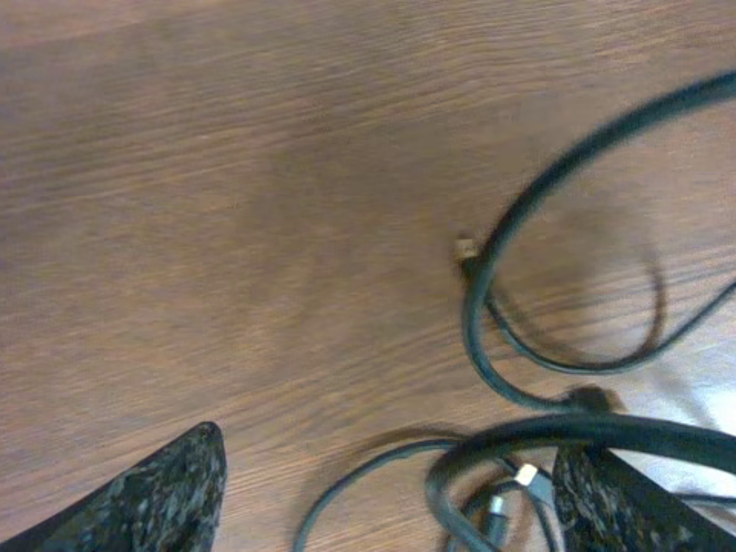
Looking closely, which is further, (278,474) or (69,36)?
(69,36)

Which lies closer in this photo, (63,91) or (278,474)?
(278,474)

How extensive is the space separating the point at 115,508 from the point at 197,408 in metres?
0.24

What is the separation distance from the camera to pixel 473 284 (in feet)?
1.00

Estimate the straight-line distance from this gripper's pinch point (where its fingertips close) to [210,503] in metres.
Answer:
0.04

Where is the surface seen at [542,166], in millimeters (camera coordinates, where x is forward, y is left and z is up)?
(314, -112, 71)

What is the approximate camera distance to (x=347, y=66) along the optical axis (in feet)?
1.05

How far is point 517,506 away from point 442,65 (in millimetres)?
279

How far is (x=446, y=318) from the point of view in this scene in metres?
0.30

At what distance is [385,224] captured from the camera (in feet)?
1.01

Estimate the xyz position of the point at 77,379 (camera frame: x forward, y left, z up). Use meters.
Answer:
(0.293, 0.165, -0.059)

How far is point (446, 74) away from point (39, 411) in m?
0.32

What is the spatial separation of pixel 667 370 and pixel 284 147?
0.28 m

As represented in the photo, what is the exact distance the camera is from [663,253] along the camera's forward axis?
0.31m

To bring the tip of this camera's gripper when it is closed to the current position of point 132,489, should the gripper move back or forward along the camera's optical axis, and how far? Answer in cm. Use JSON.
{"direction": "back", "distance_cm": 2.6}

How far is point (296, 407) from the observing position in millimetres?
294

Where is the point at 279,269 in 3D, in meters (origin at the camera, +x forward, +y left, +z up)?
(0.303, 0.052, 0.004)

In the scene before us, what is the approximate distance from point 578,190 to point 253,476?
26.4cm

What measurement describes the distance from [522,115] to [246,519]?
11.72 inches

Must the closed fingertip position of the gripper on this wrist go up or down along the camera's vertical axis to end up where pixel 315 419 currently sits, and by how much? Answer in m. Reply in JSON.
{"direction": "down", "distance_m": 0.050}

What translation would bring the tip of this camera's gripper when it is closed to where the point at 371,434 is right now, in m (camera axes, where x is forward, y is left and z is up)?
(0.198, 0.003, -0.059)

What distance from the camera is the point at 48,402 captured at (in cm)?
29.1

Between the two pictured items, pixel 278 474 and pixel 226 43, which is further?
pixel 226 43

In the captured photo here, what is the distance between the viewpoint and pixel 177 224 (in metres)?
0.30

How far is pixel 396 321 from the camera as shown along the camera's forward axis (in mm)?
301
